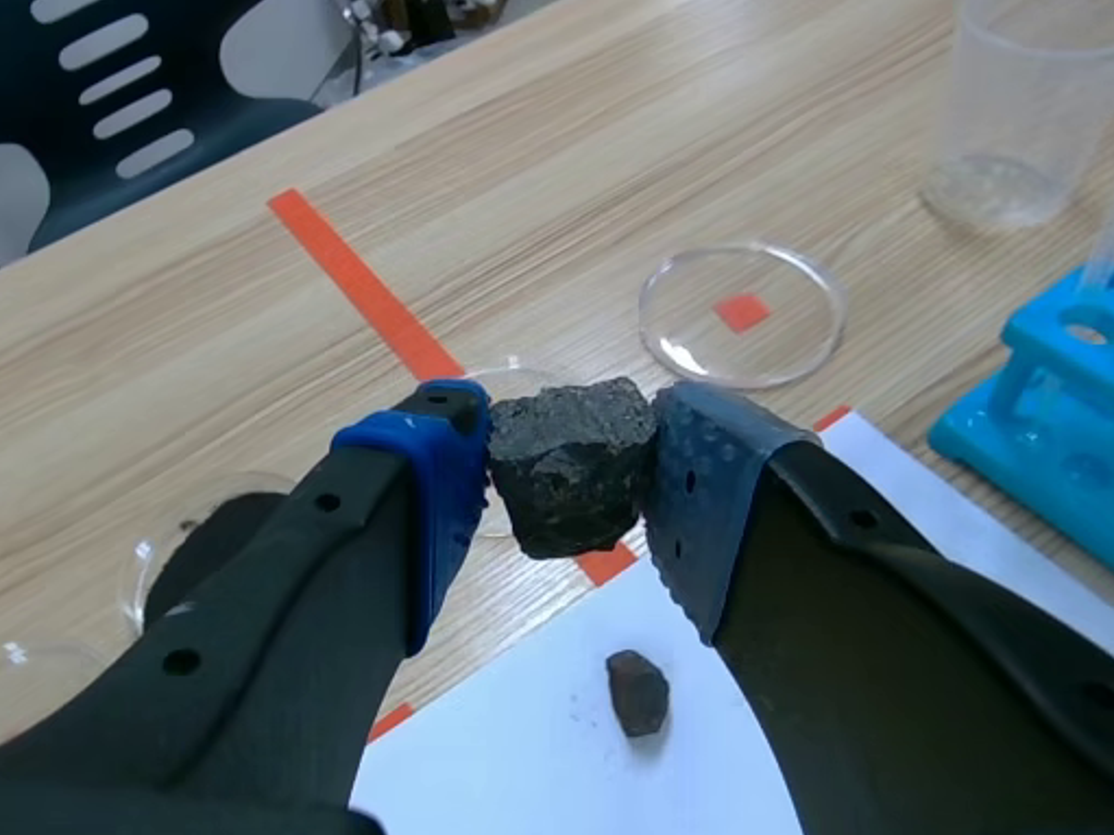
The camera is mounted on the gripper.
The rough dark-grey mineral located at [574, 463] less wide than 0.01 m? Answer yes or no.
No.
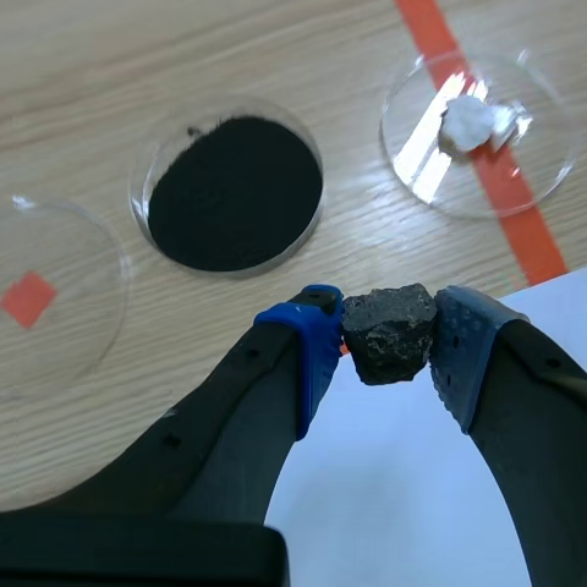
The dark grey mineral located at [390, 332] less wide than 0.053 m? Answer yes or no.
Yes.
